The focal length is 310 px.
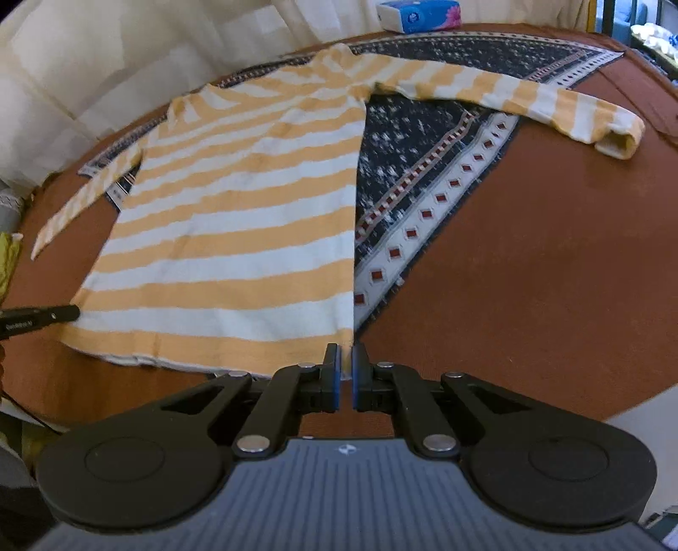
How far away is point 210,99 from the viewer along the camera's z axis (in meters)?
0.447

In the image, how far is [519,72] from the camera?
0.302 meters

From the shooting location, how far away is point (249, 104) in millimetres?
394

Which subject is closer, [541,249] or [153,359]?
[541,249]

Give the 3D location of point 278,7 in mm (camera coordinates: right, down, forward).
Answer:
(-124, -509, 438)

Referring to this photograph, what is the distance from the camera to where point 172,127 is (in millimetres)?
441

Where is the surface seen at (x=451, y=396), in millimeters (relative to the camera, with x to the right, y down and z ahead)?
(29, 33, 76)

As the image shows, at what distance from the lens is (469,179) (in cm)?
23.2

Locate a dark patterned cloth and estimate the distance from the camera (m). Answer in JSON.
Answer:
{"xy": [423, 169], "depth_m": 0.249}

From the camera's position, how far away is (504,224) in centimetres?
20.7

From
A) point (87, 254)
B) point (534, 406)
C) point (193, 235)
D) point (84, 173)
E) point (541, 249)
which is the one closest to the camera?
point (534, 406)

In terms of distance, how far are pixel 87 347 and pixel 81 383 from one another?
0.041 metres

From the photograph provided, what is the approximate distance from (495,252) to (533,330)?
5.9cm

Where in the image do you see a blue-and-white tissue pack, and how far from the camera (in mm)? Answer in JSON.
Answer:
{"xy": [418, 15], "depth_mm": 400}

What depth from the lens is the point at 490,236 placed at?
20.6cm

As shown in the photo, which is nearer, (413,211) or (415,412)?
(415,412)

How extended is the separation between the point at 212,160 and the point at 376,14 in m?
0.446

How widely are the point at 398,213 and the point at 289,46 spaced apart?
1.733 feet

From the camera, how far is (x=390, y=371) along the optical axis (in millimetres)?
95
